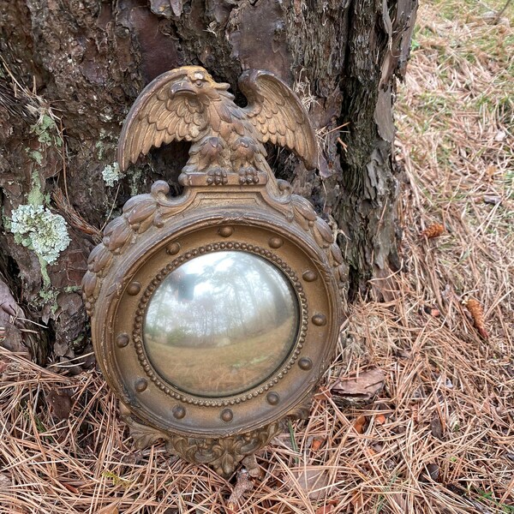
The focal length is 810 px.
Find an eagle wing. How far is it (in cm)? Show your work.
Position in the image: (160, 118)
Opposite edges: (117, 155), (198, 95)
Apparent size = √((198 - 117)² + (155 - 95)²) = 101 px
Real size ≈ 7.0 cm
Distance from the camera = focal length · real size / apparent size = 810 · 7.0 / 101 = 56.1 cm
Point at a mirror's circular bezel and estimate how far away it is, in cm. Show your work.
Position in the image: (183, 248)
Opposite edges: (103, 370), (332, 272)
Apparent size = √((332 - 103)² + (370 - 272)²) = 249 px
Real size ≈ 18.0 cm
Distance from the camera = focal length · real size / apparent size = 810 · 18.0 / 249 = 58.6 cm
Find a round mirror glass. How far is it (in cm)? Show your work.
Position in the image: (220, 323)
Opposite edges: (150, 361), (290, 285)
Apparent size = √((290 - 150)² + (361 - 285)²) = 159 px
Real size ≈ 11.4 cm
Distance from the camera = focal length · real size / apparent size = 810 · 11.4 / 159 = 58.1 cm
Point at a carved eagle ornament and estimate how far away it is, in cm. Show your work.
Position in the image: (218, 122)
Opposite edges: (126, 119), (311, 128)
Apparent size = √((311 - 126)² + (128 - 119)²) = 185 px
Real size ≈ 13.0 cm
Distance from the camera = focal length · real size / apparent size = 810 · 13.0 / 185 = 56.9 cm
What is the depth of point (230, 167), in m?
0.570
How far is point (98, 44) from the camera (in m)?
0.574
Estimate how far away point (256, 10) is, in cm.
58.7
